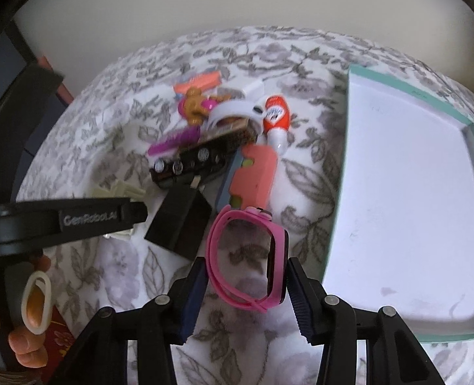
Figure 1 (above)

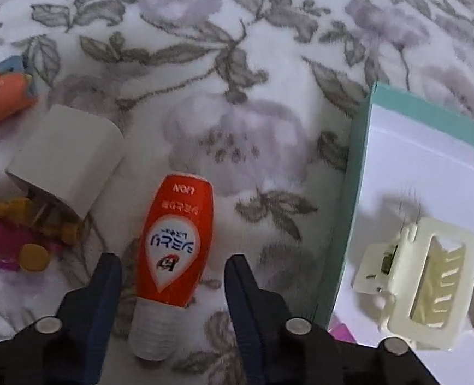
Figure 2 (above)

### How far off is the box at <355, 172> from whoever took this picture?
The depth is 13.8 centimeters.

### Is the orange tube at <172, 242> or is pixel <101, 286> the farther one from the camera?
The orange tube at <172, 242> is further.

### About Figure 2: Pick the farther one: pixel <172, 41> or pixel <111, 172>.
pixel <172, 41>

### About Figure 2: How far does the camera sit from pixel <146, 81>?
Roughly 17.4 centimeters from the viewpoint.

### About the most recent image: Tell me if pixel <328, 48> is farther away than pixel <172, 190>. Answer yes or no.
yes

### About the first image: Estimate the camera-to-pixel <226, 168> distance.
Close to 19.2 centimeters.

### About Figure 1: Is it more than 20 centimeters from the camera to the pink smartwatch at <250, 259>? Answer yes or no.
no

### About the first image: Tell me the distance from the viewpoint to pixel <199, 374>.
11.2 centimeters.

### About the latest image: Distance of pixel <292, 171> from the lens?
It's 16.1 centimeters away.

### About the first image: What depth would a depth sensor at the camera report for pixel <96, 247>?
Maybe 18.8 centimeters.

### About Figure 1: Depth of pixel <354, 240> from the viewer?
It's roughly 13.6 centimeters from the lens.

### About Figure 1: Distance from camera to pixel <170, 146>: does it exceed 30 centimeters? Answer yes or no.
no

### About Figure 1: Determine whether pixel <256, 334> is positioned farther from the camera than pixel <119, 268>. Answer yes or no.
no

